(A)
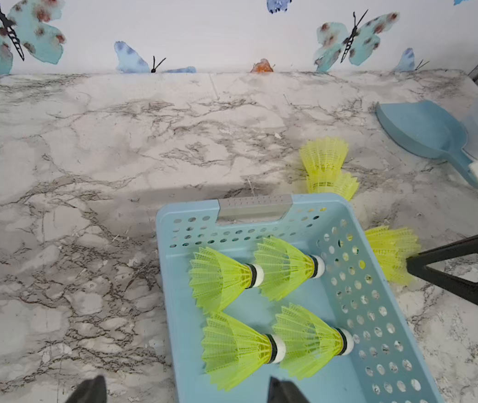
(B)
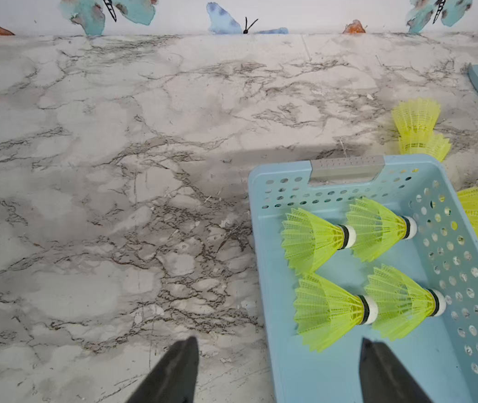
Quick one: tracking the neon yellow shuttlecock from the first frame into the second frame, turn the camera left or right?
right
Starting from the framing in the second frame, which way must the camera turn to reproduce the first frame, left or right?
right
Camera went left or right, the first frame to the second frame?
left
